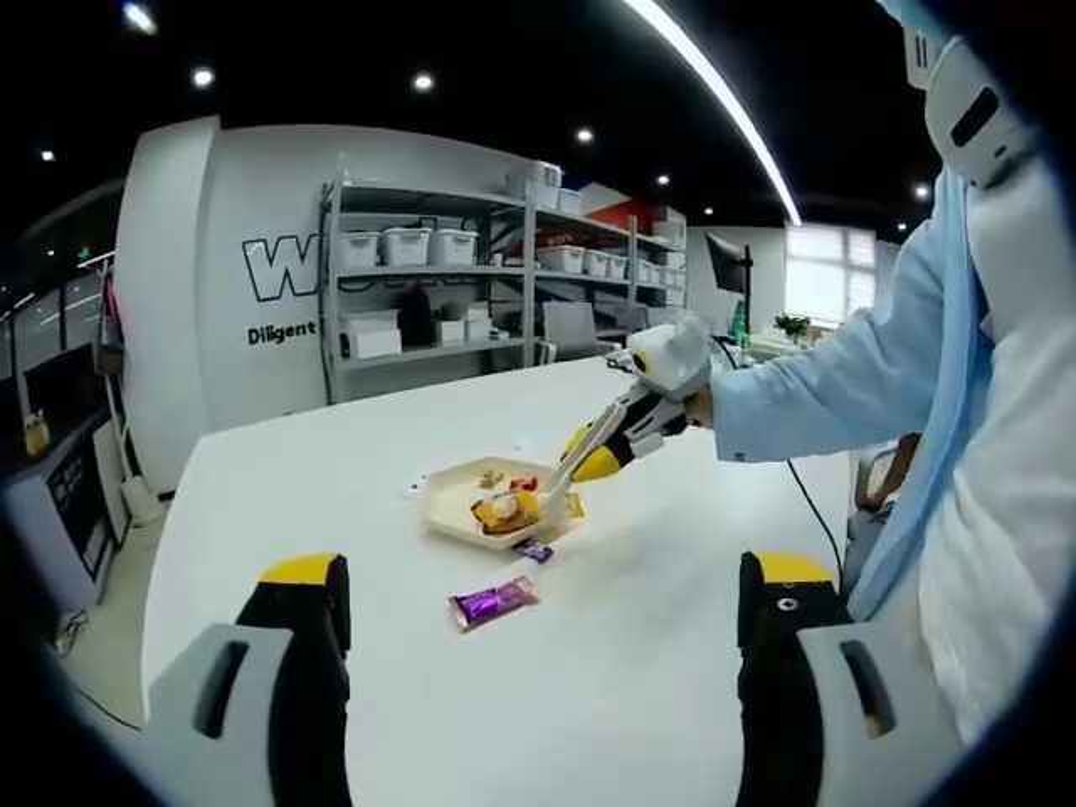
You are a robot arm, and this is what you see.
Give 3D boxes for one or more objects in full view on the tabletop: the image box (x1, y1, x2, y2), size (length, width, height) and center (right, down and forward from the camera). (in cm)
1. purple candy bar: [449, 577, 538, 632], [8.3, 3.0, 1.7], [-4.4, 20.2, 31.5] cm

